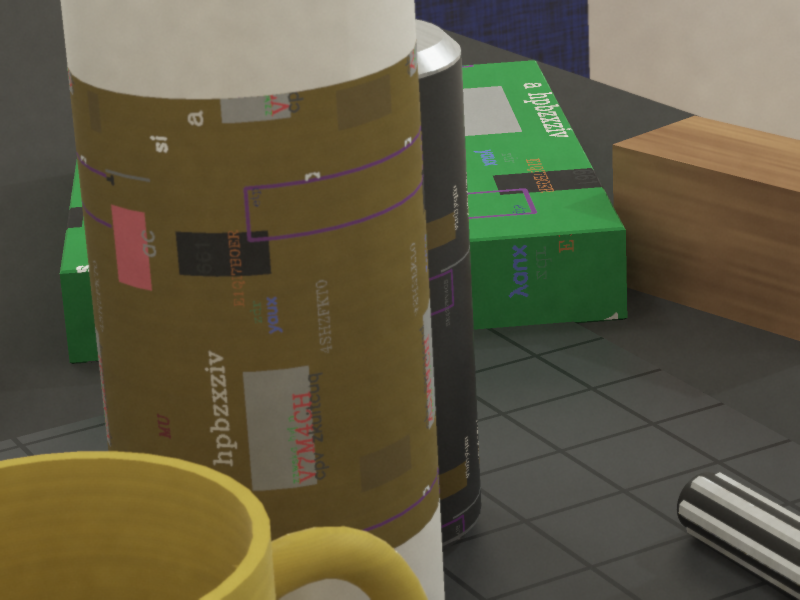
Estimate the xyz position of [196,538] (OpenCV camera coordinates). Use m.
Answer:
(-0.038, 0.045, 0.436)

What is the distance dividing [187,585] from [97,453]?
30 mm

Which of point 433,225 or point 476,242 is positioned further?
point 476,242

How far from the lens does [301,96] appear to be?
0.477m

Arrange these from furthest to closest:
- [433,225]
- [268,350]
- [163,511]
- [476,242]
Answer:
1. [476,242]
2. [433,225]
3. [268,350]
4. [163,511]

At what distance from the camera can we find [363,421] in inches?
20.01

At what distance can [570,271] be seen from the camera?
74.7 cm

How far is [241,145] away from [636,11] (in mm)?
2740

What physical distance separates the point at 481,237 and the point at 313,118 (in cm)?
26.6

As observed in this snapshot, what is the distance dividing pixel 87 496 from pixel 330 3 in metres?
0.112

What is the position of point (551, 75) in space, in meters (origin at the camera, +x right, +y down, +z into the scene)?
(0.067, -0.099, 1.028)

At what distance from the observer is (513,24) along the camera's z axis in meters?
2.509

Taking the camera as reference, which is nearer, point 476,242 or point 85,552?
point 85,552

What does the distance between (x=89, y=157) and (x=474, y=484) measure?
0.528 feet

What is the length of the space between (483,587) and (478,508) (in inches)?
1.23

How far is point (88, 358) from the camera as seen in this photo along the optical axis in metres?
0.744

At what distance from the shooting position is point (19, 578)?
1.462 ft

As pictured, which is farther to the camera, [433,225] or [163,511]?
[433,225]

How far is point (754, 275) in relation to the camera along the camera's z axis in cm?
73.8

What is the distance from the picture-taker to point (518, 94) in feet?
2.919

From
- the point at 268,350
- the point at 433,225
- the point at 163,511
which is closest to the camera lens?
the point at 163,511

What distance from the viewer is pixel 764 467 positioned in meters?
0.645

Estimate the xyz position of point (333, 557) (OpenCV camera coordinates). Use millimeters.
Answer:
(-12, 47, 431)
